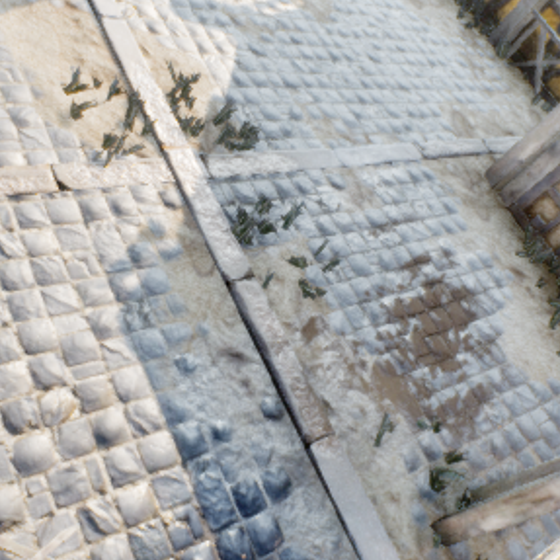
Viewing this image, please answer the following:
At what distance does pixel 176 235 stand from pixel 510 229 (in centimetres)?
449

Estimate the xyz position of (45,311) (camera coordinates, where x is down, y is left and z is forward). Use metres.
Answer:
(0.21, 1.64, 4.32)

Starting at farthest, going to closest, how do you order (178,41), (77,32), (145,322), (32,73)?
(178,41), (77,32), (32,73), (145,322)

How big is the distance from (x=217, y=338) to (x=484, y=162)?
5.15 metres

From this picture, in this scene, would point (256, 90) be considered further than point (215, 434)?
Yes

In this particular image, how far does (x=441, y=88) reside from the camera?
29.4 feet

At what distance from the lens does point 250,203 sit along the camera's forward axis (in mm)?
5847

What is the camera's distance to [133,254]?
4915mm

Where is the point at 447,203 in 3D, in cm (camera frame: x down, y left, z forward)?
(-91, -197, 741)

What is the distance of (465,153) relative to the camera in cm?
824

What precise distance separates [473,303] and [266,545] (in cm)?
356

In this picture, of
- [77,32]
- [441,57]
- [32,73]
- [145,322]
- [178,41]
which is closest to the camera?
[145,322]

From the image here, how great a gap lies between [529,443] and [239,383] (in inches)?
116

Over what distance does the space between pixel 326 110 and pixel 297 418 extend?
3973 mm

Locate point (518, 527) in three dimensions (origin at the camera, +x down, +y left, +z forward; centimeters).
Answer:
(203, -195, 530)

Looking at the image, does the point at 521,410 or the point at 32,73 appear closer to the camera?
the point at 32,73

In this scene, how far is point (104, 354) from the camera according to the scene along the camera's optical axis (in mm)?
4355

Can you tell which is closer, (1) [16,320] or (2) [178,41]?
(1) [16,320]

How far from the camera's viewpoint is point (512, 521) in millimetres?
4310

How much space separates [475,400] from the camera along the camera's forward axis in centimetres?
586

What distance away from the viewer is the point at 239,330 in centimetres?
501

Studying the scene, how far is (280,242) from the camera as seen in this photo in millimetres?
5756

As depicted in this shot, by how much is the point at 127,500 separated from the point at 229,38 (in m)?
5.30
